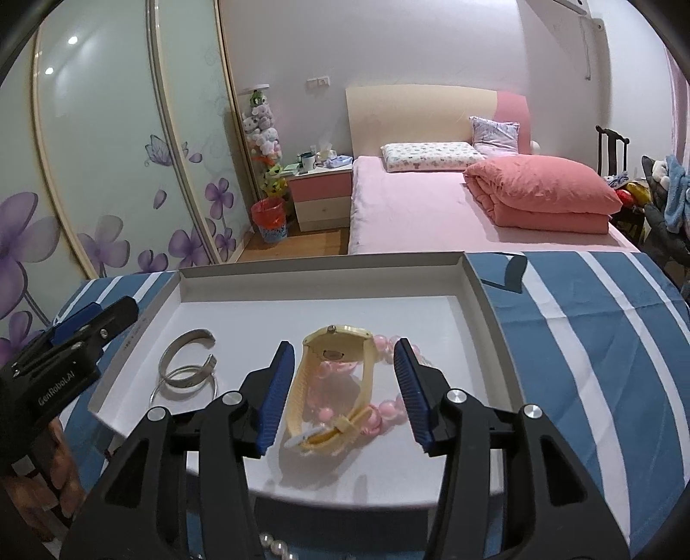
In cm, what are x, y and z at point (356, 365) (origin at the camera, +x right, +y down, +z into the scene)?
(0.9, 6.5, 19.5)

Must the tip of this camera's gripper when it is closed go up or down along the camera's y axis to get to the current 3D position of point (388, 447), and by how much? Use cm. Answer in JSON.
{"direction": "down", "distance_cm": 6.9}

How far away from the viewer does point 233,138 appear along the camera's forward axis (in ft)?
5.74

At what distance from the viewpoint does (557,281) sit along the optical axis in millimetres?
231

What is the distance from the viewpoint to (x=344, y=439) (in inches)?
5.03

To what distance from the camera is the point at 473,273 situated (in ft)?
0.70

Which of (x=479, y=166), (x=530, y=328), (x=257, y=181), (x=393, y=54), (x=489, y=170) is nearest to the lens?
(x=530, y=328)

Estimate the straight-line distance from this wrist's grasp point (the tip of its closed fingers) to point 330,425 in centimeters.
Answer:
4.6

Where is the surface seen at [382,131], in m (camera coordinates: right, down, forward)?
(0.284, -1.101, 1.748)

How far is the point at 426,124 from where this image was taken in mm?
1669

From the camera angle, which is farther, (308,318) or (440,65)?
(440,65)

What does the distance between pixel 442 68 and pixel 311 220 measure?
1.60 metres

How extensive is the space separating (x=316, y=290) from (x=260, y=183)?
195.7cm

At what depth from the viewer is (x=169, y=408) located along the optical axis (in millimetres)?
170

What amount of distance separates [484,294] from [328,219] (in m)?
1.81

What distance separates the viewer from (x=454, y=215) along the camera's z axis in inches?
40.59

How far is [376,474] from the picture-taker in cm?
12.8

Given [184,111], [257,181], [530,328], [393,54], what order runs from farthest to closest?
[257,181] > [393,54] > [184,111] > [530,328]

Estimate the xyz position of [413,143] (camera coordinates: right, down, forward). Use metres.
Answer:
(0.516, -1.016, 1.752)

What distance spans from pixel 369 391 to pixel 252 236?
2151 mm

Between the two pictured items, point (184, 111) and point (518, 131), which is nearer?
point (184, 111)

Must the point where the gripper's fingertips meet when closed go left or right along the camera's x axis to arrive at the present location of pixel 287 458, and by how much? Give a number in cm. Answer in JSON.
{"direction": "left", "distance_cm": 3.8}

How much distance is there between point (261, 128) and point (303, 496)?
206.9cm

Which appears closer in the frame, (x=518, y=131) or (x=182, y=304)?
(x=182, y=304)

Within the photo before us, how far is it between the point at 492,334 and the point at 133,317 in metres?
0.25

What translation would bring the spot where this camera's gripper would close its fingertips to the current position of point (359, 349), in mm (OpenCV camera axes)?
(9, 8, 36)

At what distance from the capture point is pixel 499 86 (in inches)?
55.94
